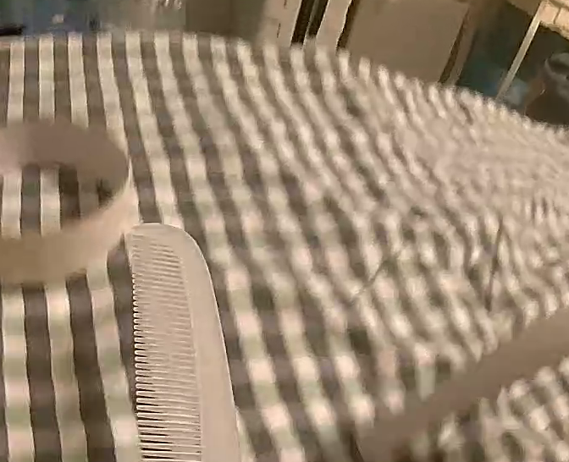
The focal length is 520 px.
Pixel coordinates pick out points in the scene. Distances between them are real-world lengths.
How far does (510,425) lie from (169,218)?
0.593 feet

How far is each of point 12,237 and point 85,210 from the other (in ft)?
0.19

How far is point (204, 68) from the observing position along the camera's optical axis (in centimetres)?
32.7

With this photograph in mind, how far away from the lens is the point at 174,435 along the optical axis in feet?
0.39

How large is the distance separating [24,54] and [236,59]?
13.8 centimetres

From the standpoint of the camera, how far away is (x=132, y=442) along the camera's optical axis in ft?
0.52

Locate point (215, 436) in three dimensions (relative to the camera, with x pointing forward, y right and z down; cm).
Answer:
(12.0, -1.6, 5.0)

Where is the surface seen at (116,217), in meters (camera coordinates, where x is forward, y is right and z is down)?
(0.211, -0.069, -0.007)

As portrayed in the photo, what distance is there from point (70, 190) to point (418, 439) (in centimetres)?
19.2

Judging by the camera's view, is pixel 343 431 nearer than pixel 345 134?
Yes

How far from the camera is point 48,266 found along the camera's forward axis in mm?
189

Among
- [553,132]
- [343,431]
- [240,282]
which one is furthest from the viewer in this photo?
[553,132]

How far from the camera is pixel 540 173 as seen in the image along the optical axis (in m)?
0.39

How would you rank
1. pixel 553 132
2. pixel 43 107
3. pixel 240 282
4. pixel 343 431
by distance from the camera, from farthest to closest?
pixel 553 132 > pixel 43 107 > pixel 240 282 > pixel 343 431

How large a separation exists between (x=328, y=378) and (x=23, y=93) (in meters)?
0.23

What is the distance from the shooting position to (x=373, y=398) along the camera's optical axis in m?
0.20

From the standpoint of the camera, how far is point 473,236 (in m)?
0.29

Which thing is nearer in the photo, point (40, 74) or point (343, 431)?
point (343, 431)

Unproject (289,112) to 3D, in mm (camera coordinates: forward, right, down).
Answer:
(324, 5, -75)

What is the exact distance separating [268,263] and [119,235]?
0.218 ft

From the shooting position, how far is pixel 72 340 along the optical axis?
0.18m

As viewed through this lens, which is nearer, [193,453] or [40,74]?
[193,453]

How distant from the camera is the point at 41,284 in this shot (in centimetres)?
19.4
